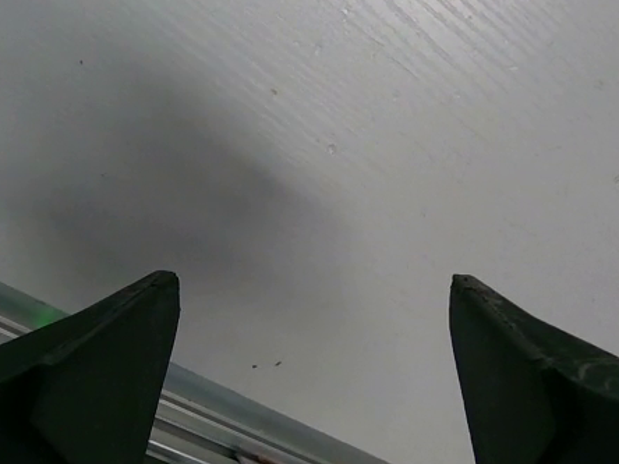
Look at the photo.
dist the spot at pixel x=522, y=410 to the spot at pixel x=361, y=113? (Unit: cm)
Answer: 16 cm
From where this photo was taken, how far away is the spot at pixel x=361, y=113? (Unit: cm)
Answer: 23 cm
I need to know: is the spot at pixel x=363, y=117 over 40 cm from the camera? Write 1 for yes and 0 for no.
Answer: 0
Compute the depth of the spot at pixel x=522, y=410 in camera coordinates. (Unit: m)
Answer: 0.09 m
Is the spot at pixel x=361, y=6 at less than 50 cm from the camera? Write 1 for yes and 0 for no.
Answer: 1
